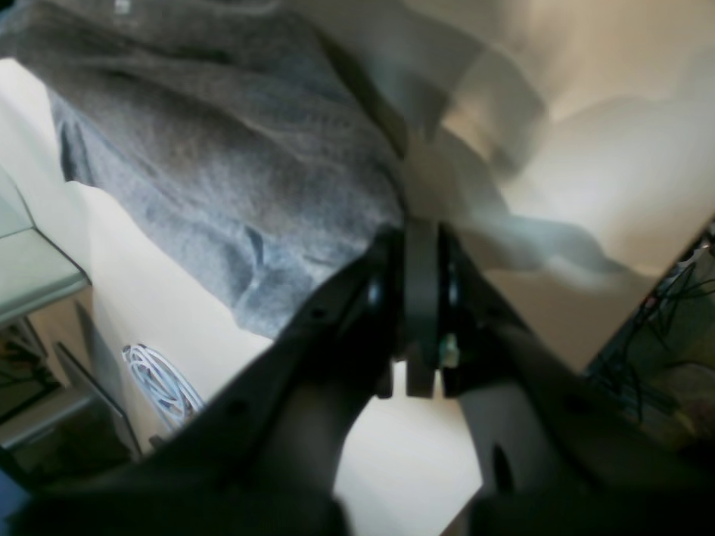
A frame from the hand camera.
Between point column 704, row 389 and point column 278, row 45, the lens is nearest to point column 278, row 45.
The distance from point column 166, row 307 to point column 354, row 170 is twenty-nine centimetres.
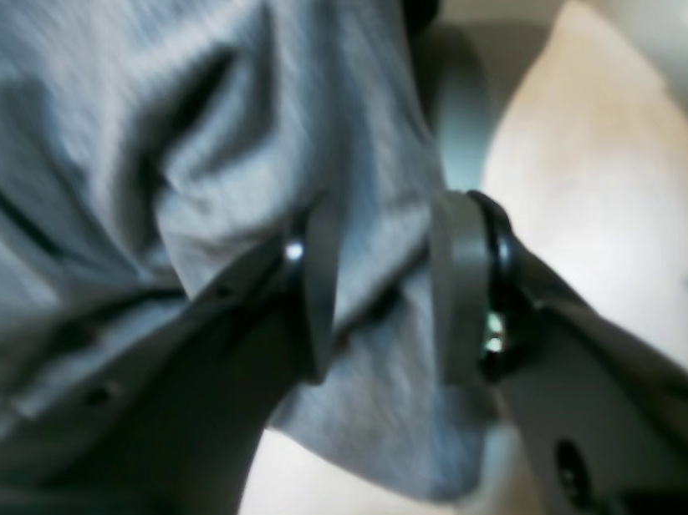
Between point column 648, row 77 and point column 55, row 174, the lens is nearest to point column 648, row 77.
The distance from point column 363, row 383 to point column 84, row 165 is fourteen centimetres.
